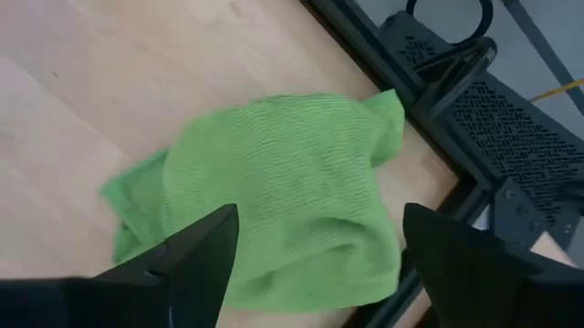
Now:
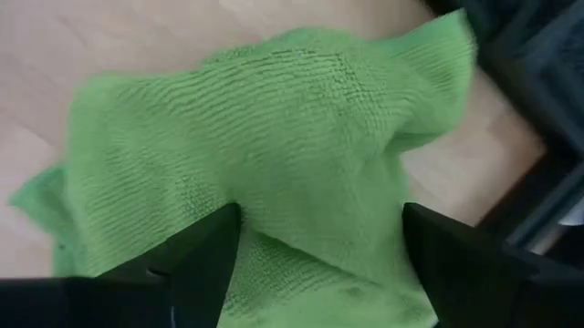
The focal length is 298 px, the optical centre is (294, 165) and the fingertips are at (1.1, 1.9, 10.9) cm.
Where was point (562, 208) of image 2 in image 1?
[470, 218]
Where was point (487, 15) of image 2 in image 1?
[409, 91]
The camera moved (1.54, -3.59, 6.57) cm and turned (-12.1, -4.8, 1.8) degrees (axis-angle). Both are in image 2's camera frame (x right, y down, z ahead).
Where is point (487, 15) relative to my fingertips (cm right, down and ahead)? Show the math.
Match in image 1: (409, 91)
Lens distortion: small
With the camera's turn undone = (409, 91) rotated by (12.1, 4.8, -1.8) degrees = (446, 10)
Disparity in x = 446 − 487 = -41 px
Pixels from centre = 446 − 294 = 152 px
Depth = (focal length × move right − pixels from centre × move ahead) ÷ disparity = (298 × 1.54 − 152 × 6.57) ÷ (-41) = (458.92 − 998.64) ÷ (-41) = -539.72 ÷ (-41) = 13.2 cm
Right of the camera ≈ 8.7 cm
Down from the camera ≈ -6.7 cm
From the fingertips = (right, down, depth) − fingertips = (8.7, -6.7, 13.2) − (1.1, 1.9, 10.9) = (7.6, -8.6, 2.3) cm
Is that point where the fingertips would close? no
